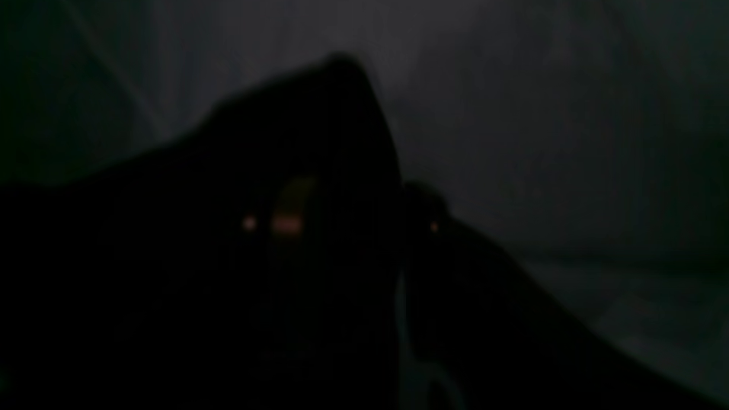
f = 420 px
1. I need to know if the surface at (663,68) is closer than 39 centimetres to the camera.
Yes.
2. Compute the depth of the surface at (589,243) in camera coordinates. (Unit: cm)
Around 17.1 centimetres.
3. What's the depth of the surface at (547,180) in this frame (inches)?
Around 7.2 inches.
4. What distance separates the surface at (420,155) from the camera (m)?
Around 0.208 metres.
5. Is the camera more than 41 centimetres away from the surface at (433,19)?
No.
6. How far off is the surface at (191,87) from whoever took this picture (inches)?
Around 11.2 inches.
